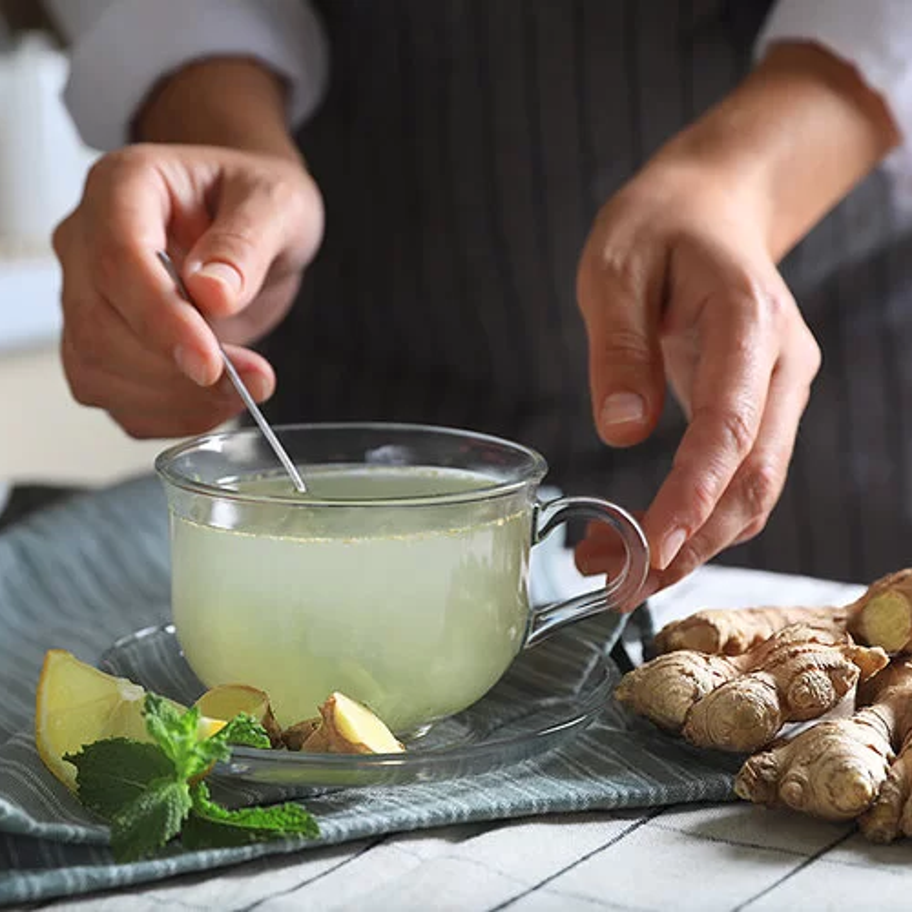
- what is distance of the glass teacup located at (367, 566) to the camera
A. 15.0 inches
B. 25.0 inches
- B
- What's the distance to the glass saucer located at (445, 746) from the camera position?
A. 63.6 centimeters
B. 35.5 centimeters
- A
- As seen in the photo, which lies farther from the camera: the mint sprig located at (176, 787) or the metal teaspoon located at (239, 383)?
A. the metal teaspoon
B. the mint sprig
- A
